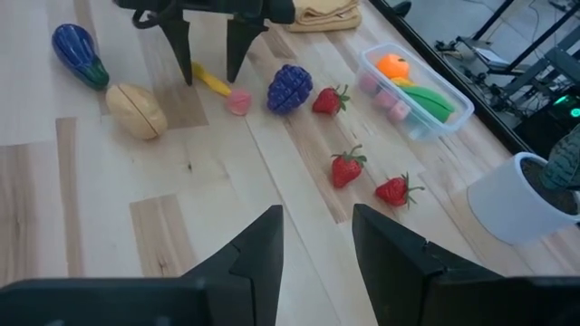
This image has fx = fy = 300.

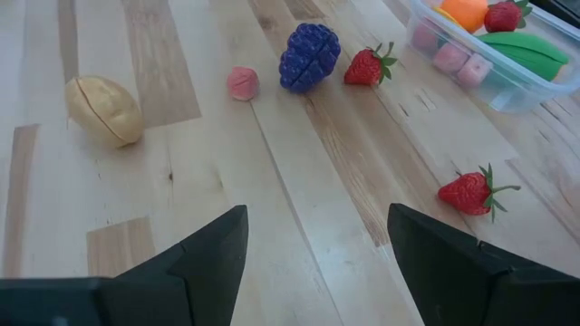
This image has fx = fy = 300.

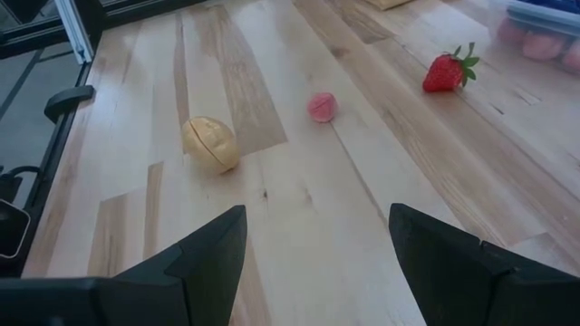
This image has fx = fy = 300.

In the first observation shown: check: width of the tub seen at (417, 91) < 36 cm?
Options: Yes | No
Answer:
Yes
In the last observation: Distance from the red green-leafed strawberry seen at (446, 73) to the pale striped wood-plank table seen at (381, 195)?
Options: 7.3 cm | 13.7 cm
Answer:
13.7 cm
